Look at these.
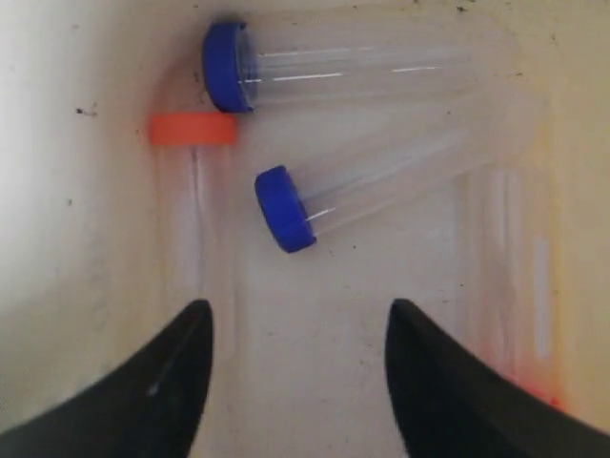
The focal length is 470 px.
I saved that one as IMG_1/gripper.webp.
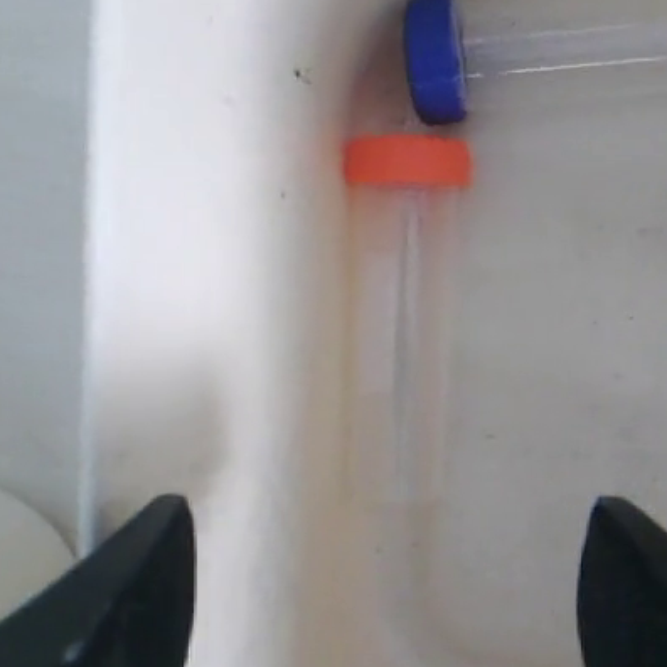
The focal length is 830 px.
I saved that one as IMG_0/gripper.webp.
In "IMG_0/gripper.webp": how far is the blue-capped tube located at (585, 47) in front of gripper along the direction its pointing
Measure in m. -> 0.148 meters.
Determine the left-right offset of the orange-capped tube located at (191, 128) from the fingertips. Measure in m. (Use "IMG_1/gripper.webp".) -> 0.044 meters to the left.
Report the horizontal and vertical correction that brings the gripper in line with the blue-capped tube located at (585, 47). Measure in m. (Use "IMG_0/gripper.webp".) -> 0.056 meters to the right / 0.066 meters up.
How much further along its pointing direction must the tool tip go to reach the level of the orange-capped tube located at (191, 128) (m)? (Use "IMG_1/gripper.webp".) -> 0.089 meters.
